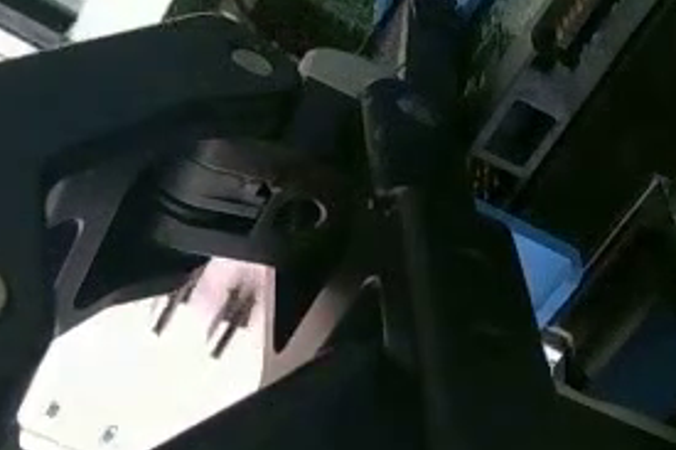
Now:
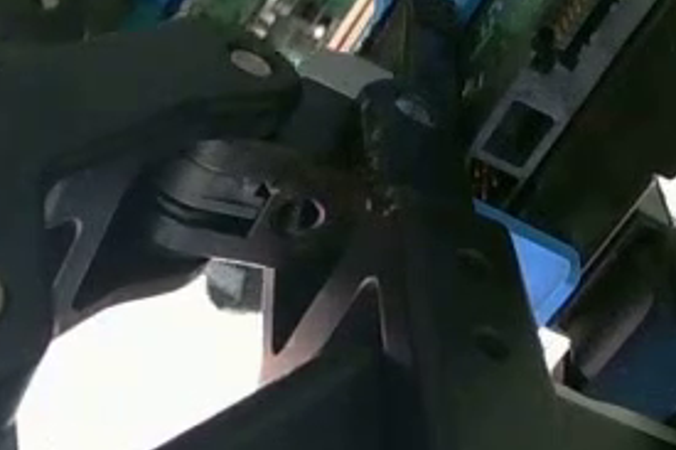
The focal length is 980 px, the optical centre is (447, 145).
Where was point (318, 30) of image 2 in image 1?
hidden
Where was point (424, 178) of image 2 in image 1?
on the gripper
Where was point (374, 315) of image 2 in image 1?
on the gripper
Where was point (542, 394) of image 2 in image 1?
on the gripper
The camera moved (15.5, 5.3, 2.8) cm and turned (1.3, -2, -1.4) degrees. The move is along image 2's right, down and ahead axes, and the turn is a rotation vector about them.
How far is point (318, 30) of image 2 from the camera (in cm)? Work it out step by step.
In image 1: hidden, so can't triangulate
Depth by eye ≈ 44.7 cm
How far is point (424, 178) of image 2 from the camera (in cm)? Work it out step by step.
In image 1: it moves with the camera, so can't triangulate
Depth by eye ≈ 10.2 cm
